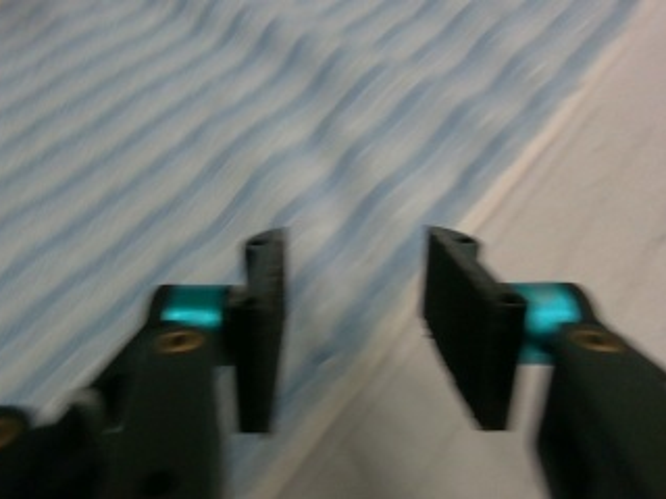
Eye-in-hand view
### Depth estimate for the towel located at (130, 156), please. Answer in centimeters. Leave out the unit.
16.7

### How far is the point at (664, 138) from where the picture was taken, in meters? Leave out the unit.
0.181

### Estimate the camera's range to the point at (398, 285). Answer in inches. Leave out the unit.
5.5

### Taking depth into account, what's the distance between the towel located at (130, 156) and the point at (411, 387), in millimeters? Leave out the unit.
130

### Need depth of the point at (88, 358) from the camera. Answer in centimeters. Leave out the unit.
12.3

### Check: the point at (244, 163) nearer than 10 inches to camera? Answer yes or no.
yes

